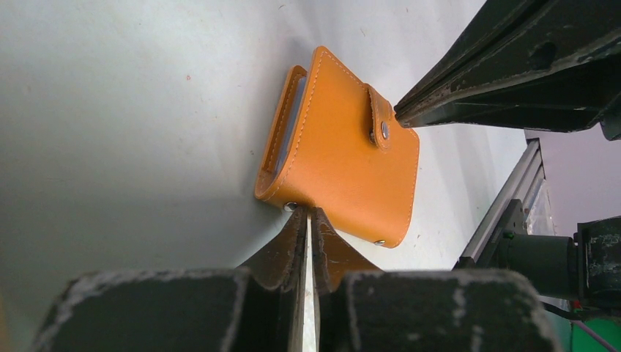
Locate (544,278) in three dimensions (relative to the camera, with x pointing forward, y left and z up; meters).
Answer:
(0.306, -0.229, -0.099)

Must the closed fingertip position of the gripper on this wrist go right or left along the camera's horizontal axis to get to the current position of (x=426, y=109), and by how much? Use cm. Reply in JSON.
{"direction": "right", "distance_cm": 5.4}

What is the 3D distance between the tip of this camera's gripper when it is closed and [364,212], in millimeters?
35

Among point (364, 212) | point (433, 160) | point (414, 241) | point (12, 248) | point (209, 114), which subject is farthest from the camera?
point (433, 160)

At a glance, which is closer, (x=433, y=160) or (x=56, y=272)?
(x=56, y=272)

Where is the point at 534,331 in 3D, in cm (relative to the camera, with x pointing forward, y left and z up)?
(3.0, -2.1, -1.5)

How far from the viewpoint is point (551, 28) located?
0.09 metres

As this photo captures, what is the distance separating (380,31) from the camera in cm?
22.8

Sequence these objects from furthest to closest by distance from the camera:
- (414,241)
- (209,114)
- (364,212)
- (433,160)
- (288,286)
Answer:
(433,160) → (414,241) → (364,212) → (209,114) → (288,286)

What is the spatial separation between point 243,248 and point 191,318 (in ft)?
0.36

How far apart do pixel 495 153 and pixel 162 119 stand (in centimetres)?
39.5

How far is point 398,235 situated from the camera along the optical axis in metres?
0.19

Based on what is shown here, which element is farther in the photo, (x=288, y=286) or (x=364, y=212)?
(x=364, y=212)

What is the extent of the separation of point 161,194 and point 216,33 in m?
0.07

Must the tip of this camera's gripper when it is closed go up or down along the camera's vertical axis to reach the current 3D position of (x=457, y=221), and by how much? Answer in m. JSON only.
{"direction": "down", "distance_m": 0.024}

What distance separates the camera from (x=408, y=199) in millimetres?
196

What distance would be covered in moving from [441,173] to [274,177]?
0.628ft

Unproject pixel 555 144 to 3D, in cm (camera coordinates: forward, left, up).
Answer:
(54.6, -42.7, 5.8)

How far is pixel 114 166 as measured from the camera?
4.16 inches

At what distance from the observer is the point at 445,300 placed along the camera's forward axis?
0.03 meters

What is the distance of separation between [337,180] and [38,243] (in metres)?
0.11

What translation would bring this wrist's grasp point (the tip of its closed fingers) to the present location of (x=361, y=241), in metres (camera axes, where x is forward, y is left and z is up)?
(0.044, -0.032, -0.022)

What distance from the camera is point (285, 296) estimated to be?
4.9cm

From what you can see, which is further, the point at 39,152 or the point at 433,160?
the point at 433,160

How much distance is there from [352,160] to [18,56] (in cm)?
13.0

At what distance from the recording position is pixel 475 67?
11.9 centimetres

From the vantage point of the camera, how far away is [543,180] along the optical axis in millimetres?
553
